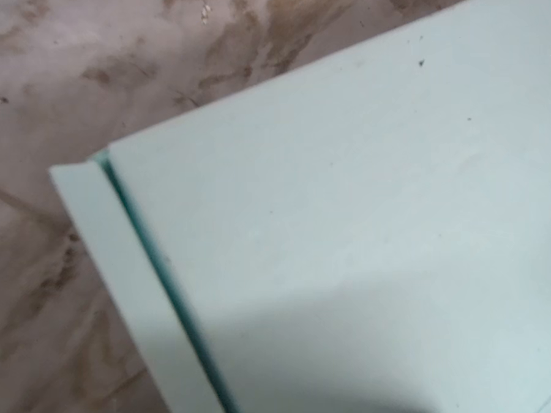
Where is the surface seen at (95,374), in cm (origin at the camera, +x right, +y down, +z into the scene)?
(-4.8, 4.2, 10.9)

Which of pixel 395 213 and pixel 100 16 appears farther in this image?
pixel 100 16

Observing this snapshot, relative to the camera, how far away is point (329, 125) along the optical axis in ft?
0.310

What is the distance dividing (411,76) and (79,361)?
0.110m

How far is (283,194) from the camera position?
0.088 metres

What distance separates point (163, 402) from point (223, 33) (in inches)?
4.21

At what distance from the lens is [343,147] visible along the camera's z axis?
0.095m

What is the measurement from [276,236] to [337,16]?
0.101 meters

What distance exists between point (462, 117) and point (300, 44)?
0.205 feet

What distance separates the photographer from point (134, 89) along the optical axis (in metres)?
0.125

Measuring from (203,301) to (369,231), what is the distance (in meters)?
0.040

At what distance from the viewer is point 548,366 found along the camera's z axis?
109 mm

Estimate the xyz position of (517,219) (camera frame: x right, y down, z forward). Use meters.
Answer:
(0.067, 0.004, 0.112)

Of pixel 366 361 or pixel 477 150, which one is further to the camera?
pixel 477 150

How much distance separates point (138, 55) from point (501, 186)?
110 millimetres

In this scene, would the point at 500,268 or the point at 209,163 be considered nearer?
the point at 209,163

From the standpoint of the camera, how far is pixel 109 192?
77 millimetres

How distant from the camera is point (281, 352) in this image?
82mm

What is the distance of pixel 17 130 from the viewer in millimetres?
113

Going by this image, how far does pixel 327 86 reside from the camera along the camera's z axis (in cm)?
9.6

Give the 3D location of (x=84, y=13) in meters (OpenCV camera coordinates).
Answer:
(-0.054, -0.051, 0.123)
